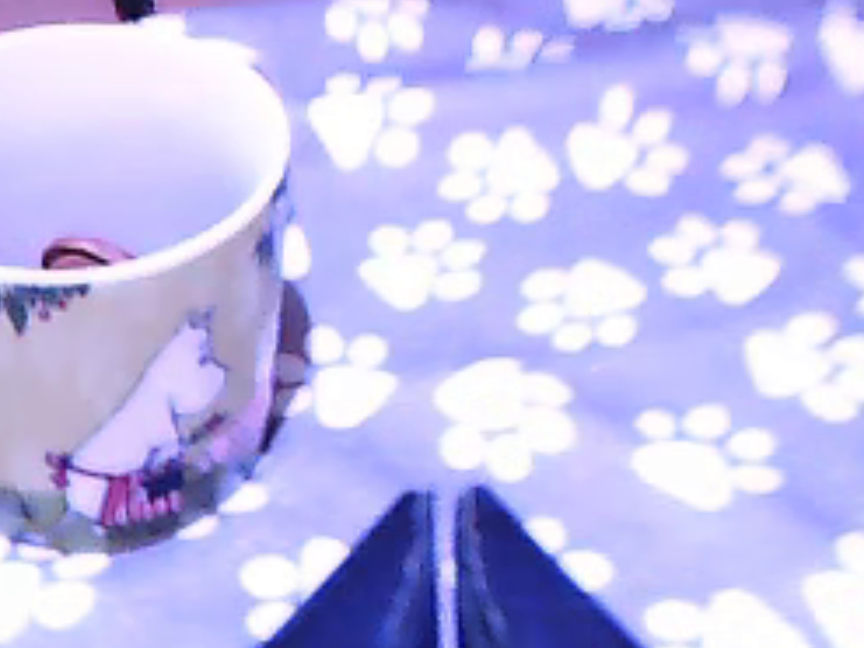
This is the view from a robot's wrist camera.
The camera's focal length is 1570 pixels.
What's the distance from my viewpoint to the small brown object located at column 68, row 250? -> 35 centimeters.
